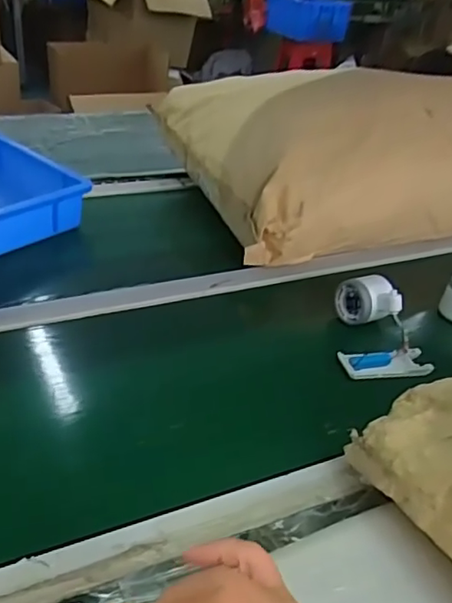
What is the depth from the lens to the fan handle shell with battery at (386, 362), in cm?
65.7
